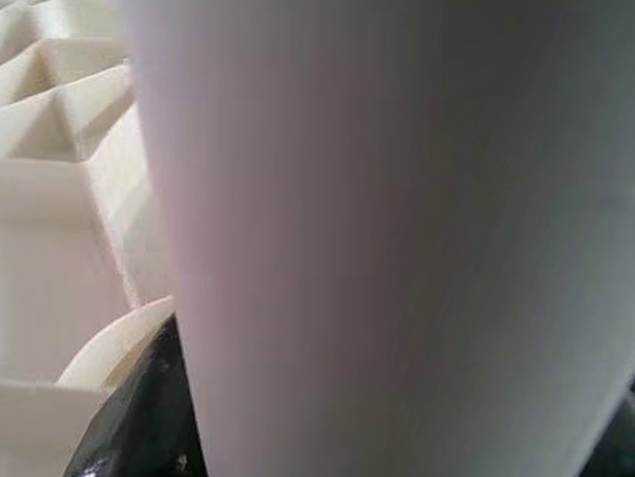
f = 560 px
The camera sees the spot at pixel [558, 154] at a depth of 47 mm.
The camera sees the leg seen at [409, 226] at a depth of 50 mm.
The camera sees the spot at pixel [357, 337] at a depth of 57 mm.
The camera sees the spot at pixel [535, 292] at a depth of 53 mm.
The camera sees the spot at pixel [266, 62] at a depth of 47 mm.
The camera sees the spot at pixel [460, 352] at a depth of 57 mm.
